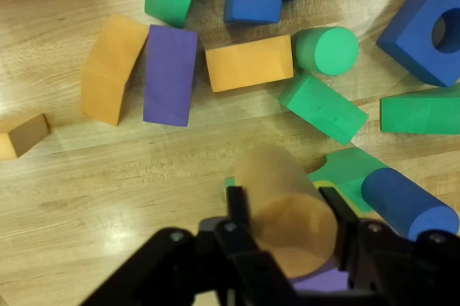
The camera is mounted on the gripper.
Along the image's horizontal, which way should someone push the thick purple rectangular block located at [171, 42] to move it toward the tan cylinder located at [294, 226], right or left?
right
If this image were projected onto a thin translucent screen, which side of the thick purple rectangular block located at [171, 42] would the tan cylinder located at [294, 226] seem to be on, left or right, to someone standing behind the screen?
left
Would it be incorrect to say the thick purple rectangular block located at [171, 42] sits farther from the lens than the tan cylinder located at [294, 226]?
no
